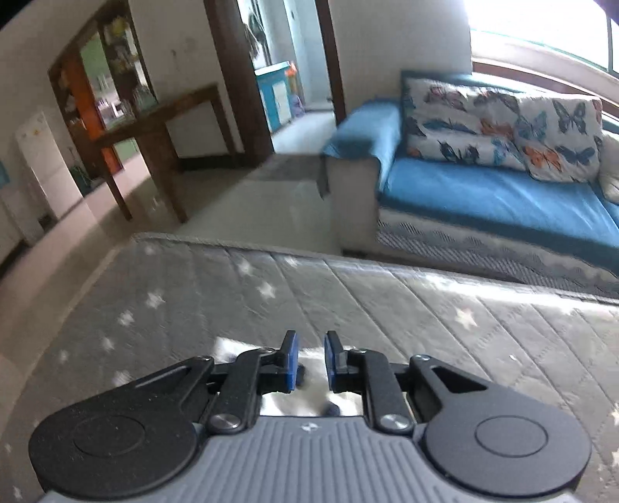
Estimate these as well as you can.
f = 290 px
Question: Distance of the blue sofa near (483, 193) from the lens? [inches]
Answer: 36.2 in

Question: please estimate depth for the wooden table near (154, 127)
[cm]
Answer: 142.1 cm

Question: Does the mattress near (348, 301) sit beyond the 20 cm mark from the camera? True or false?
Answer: true

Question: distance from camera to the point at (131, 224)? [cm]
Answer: 209.0 cm

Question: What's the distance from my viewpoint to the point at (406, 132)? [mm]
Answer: 1213 mm

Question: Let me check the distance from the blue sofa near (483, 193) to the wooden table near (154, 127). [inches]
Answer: 70.2 in

